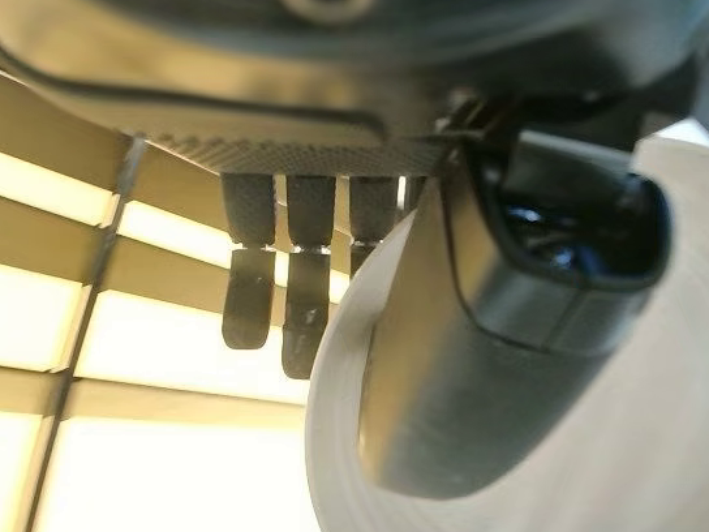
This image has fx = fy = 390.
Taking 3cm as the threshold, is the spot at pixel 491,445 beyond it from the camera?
yes

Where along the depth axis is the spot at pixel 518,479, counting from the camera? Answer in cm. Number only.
14

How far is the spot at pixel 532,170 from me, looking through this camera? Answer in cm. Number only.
5

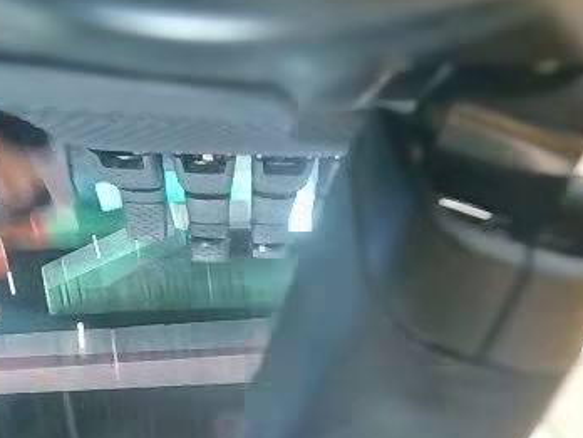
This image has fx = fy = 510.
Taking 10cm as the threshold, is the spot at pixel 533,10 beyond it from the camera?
no

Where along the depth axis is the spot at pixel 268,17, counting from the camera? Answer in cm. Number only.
5

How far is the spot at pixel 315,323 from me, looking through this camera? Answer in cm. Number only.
6

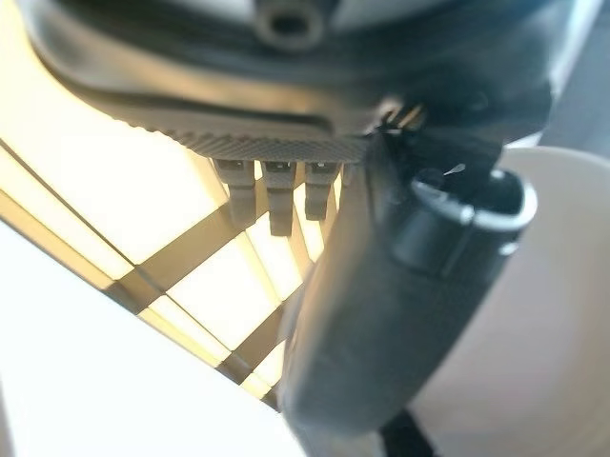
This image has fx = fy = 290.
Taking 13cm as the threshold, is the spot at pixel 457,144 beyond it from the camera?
no

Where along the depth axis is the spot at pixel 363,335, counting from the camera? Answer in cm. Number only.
6

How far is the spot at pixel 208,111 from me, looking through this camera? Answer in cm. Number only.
6

